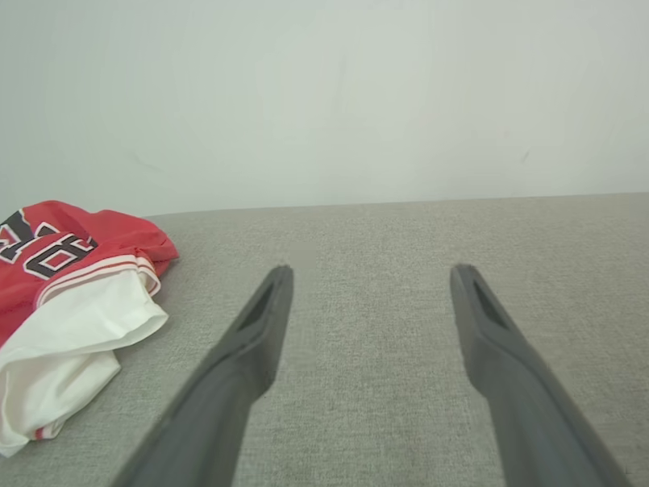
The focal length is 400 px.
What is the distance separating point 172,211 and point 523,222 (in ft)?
1.741

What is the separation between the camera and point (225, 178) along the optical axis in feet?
2.075

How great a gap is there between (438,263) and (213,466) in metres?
0.267

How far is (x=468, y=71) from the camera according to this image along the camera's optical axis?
536mm

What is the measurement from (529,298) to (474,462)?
13.0cm

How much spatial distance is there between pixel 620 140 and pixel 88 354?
0.703 metres

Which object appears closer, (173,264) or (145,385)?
(145,385)

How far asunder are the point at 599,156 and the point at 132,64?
2.288ft

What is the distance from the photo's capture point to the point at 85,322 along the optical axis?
0.822 ft

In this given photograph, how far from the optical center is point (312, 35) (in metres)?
0.540

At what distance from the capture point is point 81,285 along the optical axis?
0.271 metres

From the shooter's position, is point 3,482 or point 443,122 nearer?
point 3,482

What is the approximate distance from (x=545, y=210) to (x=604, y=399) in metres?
0.242

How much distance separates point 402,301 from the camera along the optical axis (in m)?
0.270

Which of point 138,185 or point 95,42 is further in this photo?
point 138,185

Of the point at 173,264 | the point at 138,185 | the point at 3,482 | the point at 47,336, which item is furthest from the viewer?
the point at 138,185

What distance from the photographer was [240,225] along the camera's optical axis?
0.417 m

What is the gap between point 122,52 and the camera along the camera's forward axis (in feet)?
1.874

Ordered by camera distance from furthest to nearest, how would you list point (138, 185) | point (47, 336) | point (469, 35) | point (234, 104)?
point (138, 185)
point (234, 104)
point (469, 35)
point (47, 336)

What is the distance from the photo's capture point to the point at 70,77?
0.591 m

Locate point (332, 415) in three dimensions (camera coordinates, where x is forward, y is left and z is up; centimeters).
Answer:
(20.1, -0.5, -9.1)

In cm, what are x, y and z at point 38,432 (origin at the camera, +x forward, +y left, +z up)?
(21.3, 15.2, -10.1)

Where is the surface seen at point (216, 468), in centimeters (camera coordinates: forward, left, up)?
(6.4, 1.8, -3.7)
